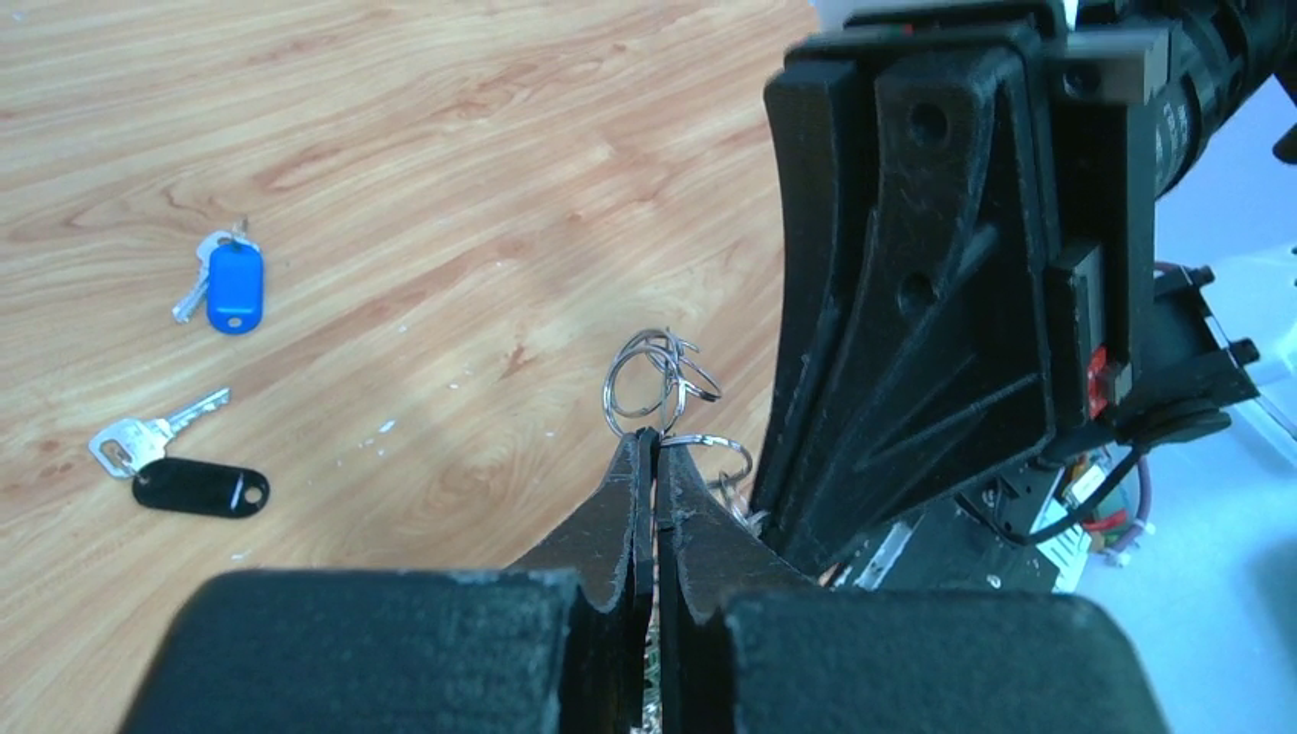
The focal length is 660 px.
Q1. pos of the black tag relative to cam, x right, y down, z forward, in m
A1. [-0.196, 0.046, 0.268]

